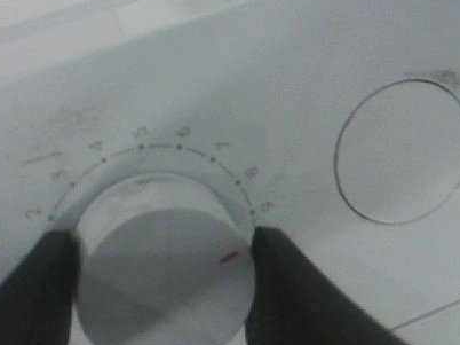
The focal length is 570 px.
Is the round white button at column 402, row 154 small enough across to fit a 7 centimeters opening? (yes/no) yes
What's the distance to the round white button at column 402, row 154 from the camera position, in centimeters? 13.5
